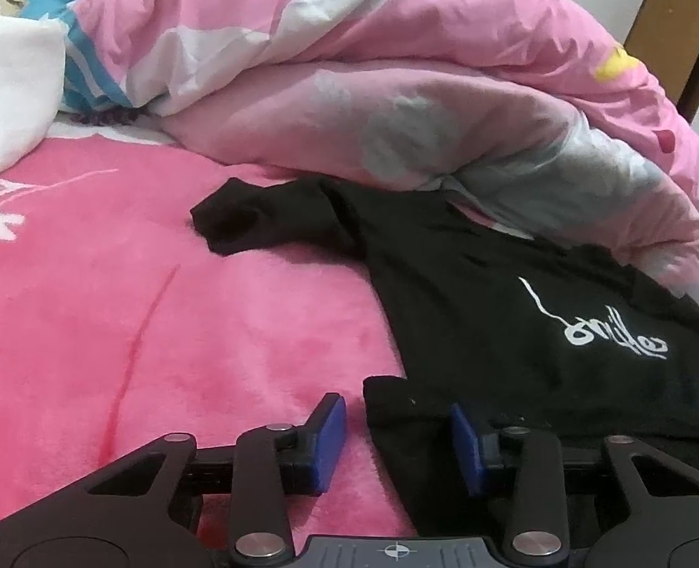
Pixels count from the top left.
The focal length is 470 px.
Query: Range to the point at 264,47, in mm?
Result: 344 mm
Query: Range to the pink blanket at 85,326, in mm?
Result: 148 mm
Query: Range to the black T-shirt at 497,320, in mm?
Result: 261 mm
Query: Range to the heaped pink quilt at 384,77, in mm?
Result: 383 mm
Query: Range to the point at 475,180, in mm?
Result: 504 mm
